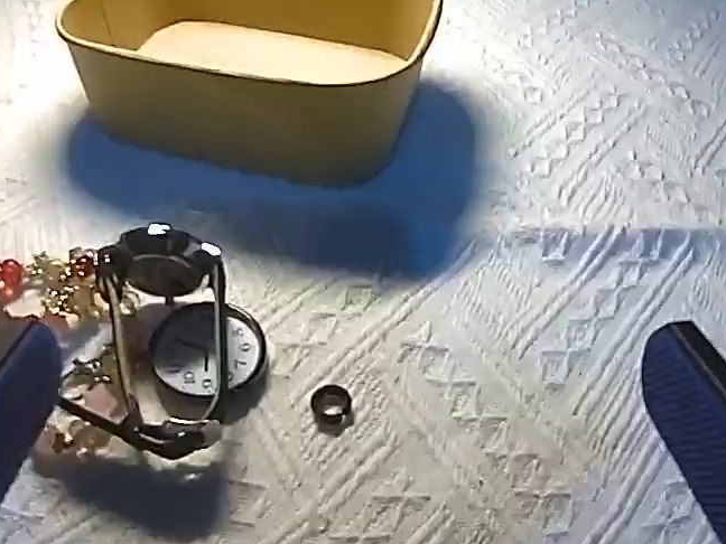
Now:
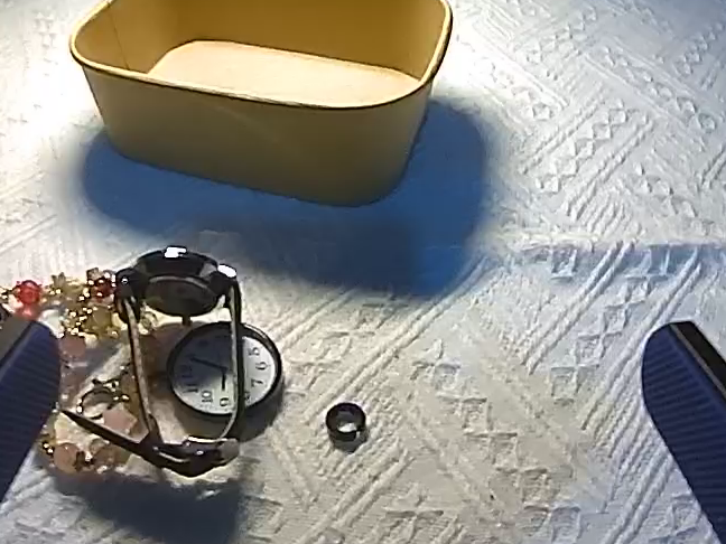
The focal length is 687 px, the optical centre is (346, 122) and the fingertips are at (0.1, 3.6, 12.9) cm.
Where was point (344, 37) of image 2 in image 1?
[334, 18]
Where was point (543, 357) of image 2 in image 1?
[534, 341]
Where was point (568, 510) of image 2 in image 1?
[559, 497]
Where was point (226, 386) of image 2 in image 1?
[209, 367]
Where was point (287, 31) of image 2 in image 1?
[276, 13]
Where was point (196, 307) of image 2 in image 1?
[180, 287]
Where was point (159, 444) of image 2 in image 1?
[140, 425]
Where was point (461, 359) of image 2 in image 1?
[449, 342]
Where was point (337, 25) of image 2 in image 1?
[327, 6]
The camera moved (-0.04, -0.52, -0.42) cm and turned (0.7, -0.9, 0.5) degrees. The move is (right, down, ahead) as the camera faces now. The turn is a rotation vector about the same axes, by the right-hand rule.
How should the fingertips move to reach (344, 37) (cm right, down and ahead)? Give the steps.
Match in image 1: (334, 18)
Lens distortion: too large to triangulate
Estimated depth ≈ 36.2 cm
Right of the camera = (x − centre x) × depth ÷ focal length = (344 − 346) × 36.2 ÷ 687 = -0.1 cm
Down from the camera = (y − centre y) × depth ÷ focal length = (37 − 122) × 36.2 ÷ 687 = -4.5 cm
From the fingertips = (right, down, depth) − fingertips = (-0.1, -4.5, 36.2) − (0.1, 3.6, 12.9) = (-0.2, -8.1, 23.3) cm
Between the fingers? no
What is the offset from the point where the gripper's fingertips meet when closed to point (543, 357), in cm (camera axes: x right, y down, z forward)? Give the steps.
Match in image 1: (534, 341)
Lens distortion: too large to triangulate
Estimated depth ≈ 22.6 cm
Right of the camera ≈ 7.0 cm
Down from the camera ≈ 8.3 cm
From the fingertips = (right, down, depth) − fingertips = (7.0, 8.3, 22.6) − (0.1, 3.6, 12.9) = (6.9, 4.7, 9.7) cm
Between the fingers? no
